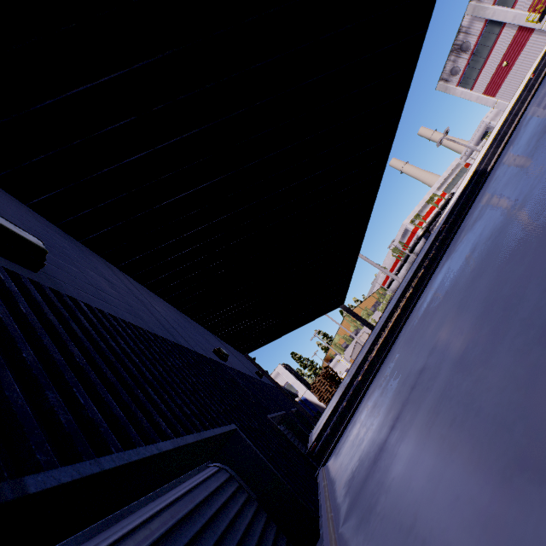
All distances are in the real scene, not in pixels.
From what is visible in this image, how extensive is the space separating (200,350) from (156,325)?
1462 millimetres

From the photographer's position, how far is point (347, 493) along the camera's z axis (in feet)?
4.02

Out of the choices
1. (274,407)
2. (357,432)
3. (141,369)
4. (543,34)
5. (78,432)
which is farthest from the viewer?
(543,34)

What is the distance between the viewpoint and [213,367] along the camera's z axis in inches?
184

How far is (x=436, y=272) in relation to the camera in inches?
104

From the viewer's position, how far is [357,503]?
1034 millimetres

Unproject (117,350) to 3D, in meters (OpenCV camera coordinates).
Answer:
(-1.17, 0.58, 2.05)

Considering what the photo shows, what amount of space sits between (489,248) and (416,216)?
216ft

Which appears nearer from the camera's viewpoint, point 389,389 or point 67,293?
point 389,389

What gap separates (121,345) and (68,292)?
642 mm

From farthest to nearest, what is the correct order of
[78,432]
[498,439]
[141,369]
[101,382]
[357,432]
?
[141,369] → [357,432] → [101,382] → [78,432] → [498,439]

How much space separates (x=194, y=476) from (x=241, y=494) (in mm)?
423

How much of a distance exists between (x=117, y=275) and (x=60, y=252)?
1.79 metres

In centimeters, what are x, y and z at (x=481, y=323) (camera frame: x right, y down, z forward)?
(71, 17, 93)

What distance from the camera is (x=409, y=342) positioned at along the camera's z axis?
6.16ft

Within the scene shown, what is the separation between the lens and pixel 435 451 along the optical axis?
72cm

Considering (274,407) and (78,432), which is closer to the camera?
(78,432)

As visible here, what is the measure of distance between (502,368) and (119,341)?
2.43 meters

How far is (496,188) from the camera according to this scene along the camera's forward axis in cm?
219

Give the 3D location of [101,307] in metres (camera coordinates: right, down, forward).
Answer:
(-1.64, 0.33, 2.61)

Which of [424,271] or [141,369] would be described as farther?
[424,271]

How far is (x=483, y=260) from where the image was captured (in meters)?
1.35

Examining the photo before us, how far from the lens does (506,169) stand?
7.53 feet
